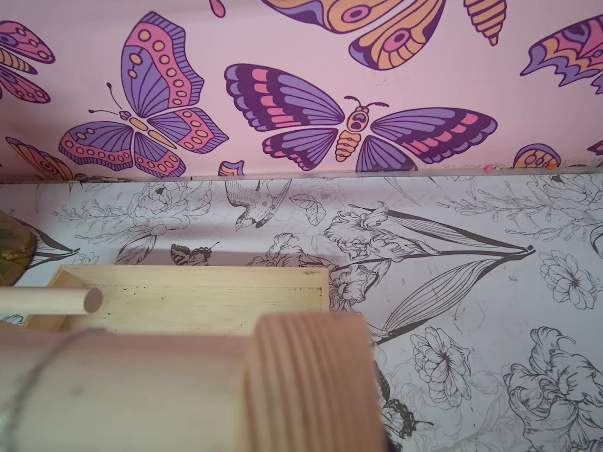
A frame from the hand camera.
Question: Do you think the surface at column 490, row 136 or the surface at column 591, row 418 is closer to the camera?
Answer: The surface at column 591, row 418.

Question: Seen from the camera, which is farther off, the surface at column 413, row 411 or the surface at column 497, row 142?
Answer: The surface at column 497, row 142.

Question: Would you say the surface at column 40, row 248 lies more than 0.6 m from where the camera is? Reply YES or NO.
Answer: NO.

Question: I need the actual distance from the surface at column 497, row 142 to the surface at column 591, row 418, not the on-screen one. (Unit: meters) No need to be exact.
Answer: 0.32 m.

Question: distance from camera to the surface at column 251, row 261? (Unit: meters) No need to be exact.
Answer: 0.34 m.

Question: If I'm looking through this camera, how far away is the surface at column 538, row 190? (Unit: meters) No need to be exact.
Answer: 0.34 m.

